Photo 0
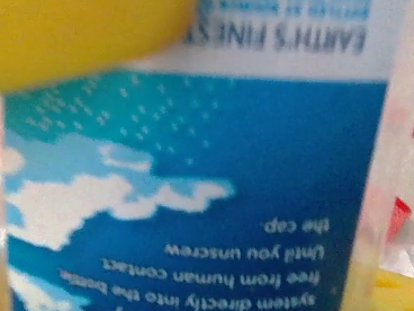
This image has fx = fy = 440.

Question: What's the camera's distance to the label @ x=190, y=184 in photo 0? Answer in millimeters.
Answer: about 53 mm

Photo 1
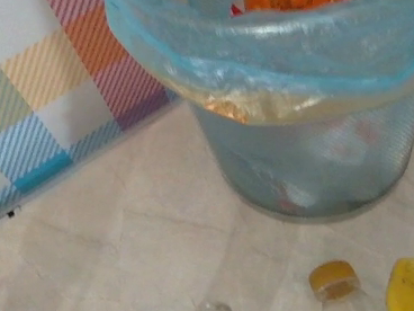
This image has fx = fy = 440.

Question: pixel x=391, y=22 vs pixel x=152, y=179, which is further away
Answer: pixel x=152, y=179

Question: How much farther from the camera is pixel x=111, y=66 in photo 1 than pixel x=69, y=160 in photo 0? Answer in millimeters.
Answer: 527 mm

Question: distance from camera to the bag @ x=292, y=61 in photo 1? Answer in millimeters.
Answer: about 253 mm

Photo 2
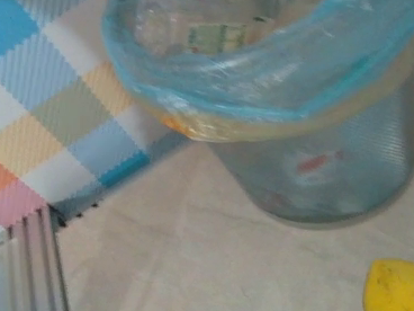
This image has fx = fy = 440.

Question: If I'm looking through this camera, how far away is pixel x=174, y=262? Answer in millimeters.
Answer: about 555 mm

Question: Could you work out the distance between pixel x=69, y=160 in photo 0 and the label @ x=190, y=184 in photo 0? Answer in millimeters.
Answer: about 15 mm

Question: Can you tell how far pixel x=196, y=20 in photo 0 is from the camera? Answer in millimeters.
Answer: about 47 mm

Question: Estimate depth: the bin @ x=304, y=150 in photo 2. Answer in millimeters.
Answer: about 385 mm

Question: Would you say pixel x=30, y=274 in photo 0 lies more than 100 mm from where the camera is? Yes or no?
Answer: no

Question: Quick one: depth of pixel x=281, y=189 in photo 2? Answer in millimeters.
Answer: about 454 mm

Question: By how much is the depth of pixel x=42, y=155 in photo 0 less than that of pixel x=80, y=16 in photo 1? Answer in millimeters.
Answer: 456 mm

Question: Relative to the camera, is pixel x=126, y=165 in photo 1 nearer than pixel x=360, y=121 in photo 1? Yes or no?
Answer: no

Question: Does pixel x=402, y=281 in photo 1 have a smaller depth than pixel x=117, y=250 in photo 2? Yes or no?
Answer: yes

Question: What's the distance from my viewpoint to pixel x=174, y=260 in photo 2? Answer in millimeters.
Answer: about 556 mm

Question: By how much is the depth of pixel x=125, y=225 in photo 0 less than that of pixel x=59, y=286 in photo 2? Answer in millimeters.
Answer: 546 mm

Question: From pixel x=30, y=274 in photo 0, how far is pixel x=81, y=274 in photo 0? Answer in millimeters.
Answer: about 8 mm

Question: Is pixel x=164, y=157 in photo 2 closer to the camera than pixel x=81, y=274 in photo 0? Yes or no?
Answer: no

